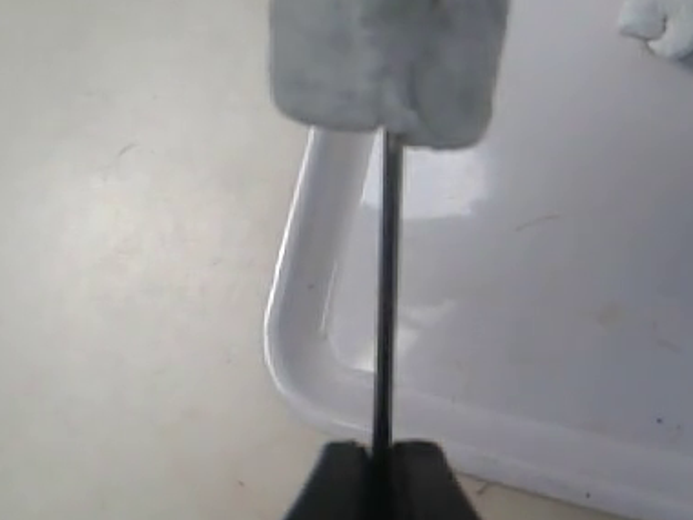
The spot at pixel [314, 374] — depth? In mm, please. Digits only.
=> 274
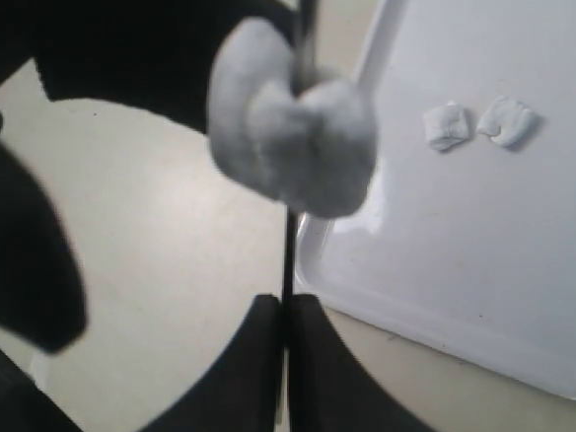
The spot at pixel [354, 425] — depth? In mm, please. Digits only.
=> 67
